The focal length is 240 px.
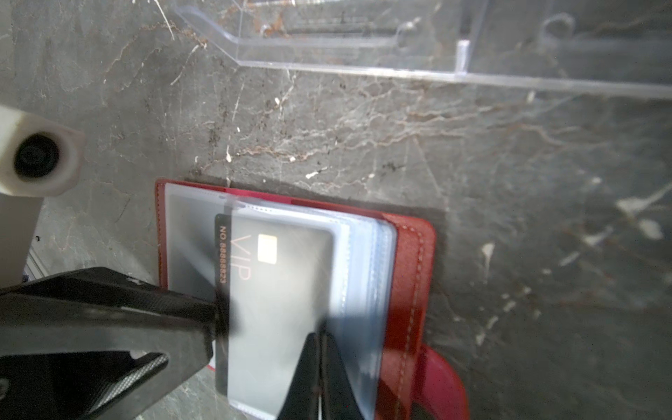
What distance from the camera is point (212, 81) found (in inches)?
4.98

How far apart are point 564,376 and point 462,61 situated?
0.292 feet

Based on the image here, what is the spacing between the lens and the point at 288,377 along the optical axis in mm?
103

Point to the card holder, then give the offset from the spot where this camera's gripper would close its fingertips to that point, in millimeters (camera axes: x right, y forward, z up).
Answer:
(407,277), offset (30, -15, 29)

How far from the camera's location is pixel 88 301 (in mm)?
119

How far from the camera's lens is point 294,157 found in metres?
0.10

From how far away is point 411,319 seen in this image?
0.263 ft

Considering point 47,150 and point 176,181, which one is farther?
point 176,181

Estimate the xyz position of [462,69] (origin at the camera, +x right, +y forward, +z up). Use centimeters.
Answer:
(4.2, 7.1, 3.9)

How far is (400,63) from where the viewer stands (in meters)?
0.08

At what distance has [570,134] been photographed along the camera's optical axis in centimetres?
6.1

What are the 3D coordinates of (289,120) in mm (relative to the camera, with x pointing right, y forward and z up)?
(-15, 104, 37)

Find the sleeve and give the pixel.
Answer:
(358,291)

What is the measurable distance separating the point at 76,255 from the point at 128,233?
0.472 ft

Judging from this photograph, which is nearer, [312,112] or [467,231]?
[467,231]

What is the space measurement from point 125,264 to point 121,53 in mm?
156

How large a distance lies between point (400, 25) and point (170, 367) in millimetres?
147

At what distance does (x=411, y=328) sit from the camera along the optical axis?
0.08 metres
